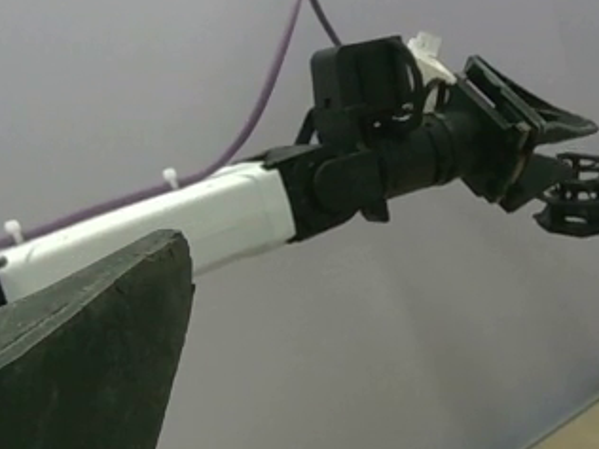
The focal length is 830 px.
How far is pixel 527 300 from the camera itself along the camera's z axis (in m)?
0.970

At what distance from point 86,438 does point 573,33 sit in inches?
36.21

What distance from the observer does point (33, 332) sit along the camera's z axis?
10.6cm

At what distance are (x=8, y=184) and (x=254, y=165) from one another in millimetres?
308

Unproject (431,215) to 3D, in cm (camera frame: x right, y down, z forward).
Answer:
(14.8, -1.1, 91.1)

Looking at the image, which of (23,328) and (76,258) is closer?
(23,328)

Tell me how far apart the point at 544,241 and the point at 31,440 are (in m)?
0.928

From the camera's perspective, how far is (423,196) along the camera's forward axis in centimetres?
90.9

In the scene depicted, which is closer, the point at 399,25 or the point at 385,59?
the point at 385,59

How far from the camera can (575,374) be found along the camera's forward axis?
100.8 centimetres

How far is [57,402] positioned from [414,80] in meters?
0.493

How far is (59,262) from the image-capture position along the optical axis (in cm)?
47.7

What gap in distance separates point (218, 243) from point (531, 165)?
0.293 m

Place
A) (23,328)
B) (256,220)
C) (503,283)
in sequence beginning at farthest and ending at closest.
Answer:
(503,283)
(256,220)
(23,328)

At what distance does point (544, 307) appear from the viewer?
0.981 metres

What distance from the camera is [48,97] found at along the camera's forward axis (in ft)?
2.483

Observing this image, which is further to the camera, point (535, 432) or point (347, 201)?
point (535, 432)

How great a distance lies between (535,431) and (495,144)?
50.1cm

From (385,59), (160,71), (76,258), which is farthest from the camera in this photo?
(160,71)

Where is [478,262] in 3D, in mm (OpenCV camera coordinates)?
(208, 44, 941)

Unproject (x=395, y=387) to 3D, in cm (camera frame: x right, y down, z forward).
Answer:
(10.7, 17.7, 91.4)

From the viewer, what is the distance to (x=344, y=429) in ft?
2.937

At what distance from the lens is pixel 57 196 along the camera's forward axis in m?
0.770
